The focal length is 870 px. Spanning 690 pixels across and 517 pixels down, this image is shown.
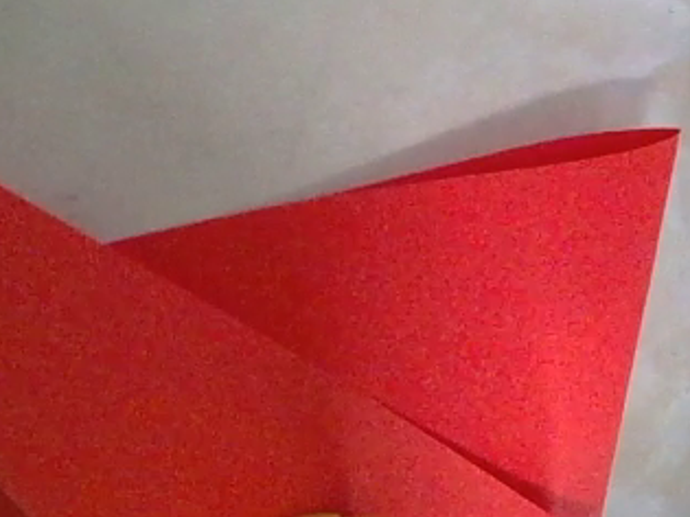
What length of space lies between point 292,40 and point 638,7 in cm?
4.5

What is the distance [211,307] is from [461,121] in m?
0.031

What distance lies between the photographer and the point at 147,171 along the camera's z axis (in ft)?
0.216

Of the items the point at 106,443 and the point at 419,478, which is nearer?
the point at 106,443

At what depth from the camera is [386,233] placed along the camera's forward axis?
0.266ft

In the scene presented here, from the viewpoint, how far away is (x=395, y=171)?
81 mm

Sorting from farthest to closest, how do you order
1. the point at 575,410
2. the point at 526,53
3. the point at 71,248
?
1. the point at 575,410
2. the point at 526,53
3. the point at 71,248

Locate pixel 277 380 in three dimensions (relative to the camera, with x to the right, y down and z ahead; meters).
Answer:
(-0.006, 0.011, 0.079)

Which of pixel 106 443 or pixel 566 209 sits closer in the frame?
pixel 106 443

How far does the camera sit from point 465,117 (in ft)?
0.276

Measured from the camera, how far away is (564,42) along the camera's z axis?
8.9 centimetres

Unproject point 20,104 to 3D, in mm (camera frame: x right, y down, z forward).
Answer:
(-22, -11, 58)

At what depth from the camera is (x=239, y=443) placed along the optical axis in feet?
0.259

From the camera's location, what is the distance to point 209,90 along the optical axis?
0.067 m

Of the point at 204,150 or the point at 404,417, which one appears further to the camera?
the point at 404,417

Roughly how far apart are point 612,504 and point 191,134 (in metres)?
0.095

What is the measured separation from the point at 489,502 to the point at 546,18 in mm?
55

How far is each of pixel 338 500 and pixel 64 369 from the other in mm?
34

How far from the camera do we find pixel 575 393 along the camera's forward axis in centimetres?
10.6

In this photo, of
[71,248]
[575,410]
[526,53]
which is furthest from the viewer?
[575,410]

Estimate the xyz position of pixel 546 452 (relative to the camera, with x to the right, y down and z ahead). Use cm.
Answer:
(2.5, 2.4, 10.7)

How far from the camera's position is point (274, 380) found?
79 millimetres
